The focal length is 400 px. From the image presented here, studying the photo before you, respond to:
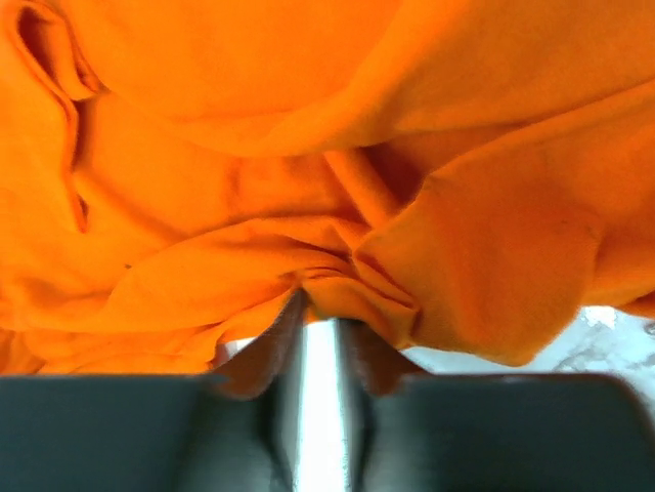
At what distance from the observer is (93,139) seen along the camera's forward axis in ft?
0.595

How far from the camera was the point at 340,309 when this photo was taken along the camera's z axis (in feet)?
0.421

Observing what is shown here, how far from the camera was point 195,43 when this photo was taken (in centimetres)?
13.9

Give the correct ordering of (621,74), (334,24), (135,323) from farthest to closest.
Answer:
1. (135,323)
2. (334,24)
3. (621,74)

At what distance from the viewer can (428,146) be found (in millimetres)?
121

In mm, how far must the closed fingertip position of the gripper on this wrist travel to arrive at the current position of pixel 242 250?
35

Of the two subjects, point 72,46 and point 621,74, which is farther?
point 72,46

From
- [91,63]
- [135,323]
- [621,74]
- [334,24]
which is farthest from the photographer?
[135,323]

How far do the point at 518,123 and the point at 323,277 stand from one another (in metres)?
0.074

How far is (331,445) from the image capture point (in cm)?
17.1

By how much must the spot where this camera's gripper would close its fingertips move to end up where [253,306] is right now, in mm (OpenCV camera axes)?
(-26, 3, 7)

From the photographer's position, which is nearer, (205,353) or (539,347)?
(539,347)

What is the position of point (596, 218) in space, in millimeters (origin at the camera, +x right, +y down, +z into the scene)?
(72, -8, 106)

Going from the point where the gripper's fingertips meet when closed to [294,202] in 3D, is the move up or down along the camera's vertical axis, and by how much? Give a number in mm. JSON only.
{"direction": "up", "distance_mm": 37}

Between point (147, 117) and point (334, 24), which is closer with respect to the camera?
point (334, 24)

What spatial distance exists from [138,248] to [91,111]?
65mm

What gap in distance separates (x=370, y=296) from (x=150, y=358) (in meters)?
0.133

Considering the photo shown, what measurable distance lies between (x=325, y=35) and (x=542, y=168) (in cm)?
7.6

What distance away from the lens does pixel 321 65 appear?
4.99 inches

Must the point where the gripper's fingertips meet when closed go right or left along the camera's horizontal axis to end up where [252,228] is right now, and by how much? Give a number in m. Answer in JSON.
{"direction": "left", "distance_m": 0.026}

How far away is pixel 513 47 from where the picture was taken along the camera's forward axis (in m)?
0.101

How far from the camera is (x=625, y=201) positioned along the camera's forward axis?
10.4 cm

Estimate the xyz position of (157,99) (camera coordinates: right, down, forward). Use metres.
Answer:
(-0.064, -0.056, 0.152)

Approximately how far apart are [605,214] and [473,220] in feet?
0.110

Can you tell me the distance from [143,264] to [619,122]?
0.574ft

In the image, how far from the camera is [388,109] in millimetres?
113

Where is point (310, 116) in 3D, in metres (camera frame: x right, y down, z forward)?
(-0.005, -0.040, 0.123)
